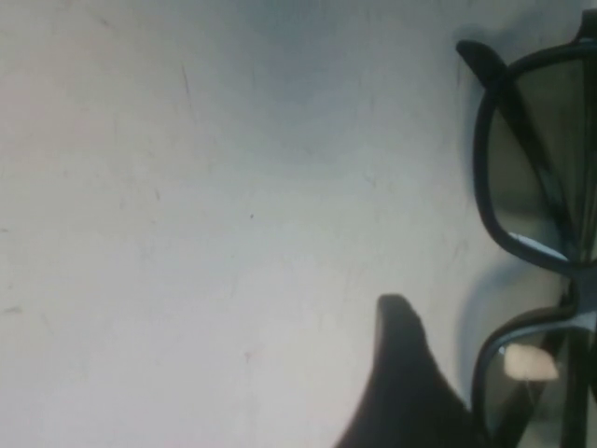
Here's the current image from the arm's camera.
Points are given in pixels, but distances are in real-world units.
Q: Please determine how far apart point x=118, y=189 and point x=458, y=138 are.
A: 10.5 cm
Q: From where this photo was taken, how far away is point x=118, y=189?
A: 17.0 cm
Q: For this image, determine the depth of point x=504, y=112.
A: 16.9 cm
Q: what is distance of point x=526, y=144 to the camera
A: 17.2 cm
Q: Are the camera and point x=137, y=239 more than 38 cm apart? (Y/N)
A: N
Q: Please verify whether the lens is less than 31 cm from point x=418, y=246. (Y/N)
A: Y
